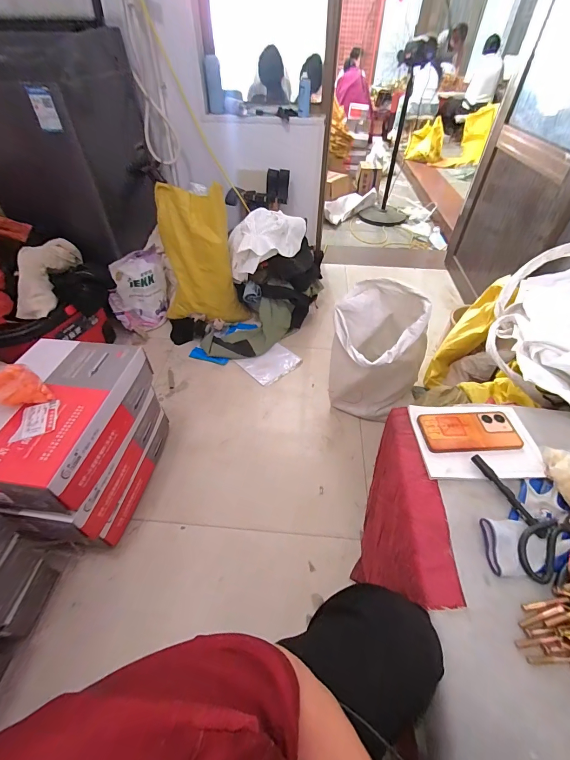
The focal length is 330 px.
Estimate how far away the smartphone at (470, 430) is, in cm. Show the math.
Opposite edges: (421, 434), (515, 430)
True size parallel to the image plane ~ 17.3 cm
Size in pixels = sqrt((515 - 421)**2 + (434 - 430)**2) = 94 px
Depth = focal length * true size / size in pixels = 330 * 17.3 / 94 = 60.7 cm
